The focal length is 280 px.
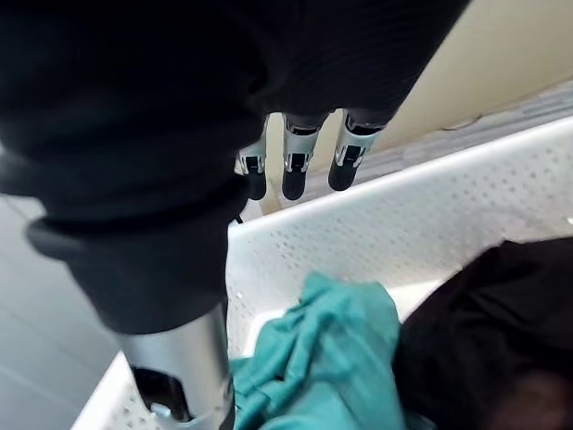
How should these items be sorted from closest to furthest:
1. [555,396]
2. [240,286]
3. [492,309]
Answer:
[555,396] → [492,309] → [240,286]

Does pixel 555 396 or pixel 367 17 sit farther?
pixel 555 396

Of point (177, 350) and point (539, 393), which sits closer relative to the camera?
point (177, 350)

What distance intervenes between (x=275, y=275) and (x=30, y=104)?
0.266 metres

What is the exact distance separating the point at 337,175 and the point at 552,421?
0.532ft

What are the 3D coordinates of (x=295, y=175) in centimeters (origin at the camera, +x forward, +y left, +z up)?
(16.5, -0.5, 2.3)

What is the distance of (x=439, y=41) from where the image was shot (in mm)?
64

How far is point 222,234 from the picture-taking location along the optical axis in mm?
60

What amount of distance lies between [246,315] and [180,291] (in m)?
0.276

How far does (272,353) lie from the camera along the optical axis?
10.09 inches

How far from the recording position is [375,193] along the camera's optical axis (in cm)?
21.9

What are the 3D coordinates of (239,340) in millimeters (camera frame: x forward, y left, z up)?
(297, 50, -135)

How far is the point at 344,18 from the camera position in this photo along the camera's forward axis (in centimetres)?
5.1

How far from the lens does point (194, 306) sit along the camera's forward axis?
0.201ft

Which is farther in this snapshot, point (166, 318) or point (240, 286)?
point (240, 286)

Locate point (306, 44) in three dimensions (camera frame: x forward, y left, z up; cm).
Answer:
(5.4, -0.4, 3.2)

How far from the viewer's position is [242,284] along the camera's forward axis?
304mm

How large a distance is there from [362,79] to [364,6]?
0.018 meters

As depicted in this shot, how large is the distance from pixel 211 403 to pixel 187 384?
0.45 inches

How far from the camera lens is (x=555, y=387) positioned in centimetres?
14.4

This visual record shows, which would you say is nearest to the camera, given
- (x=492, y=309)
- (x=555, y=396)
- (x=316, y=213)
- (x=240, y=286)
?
(x=555, y=396)

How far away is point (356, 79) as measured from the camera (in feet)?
0.218

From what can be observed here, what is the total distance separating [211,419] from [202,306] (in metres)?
0.037
